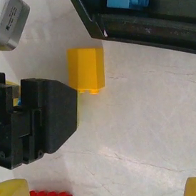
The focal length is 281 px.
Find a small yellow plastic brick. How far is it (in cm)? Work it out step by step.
Position in the image: (85, 68)
Opposite edges: (85, 47), (86, 91)
Size in the image = √((86 - 85)² + (91 - 47)²) = 44 px
Actual size ≈ 4.1 cm
Distance from the camera = focal length × actual size / size in the image = 281 × 4.1 / 44 = 26.2 cm
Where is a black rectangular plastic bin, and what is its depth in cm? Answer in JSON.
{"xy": [162, 33], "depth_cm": 19.6}
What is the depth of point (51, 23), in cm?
28.9
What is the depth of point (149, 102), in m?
0.252
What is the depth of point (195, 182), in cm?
8.4
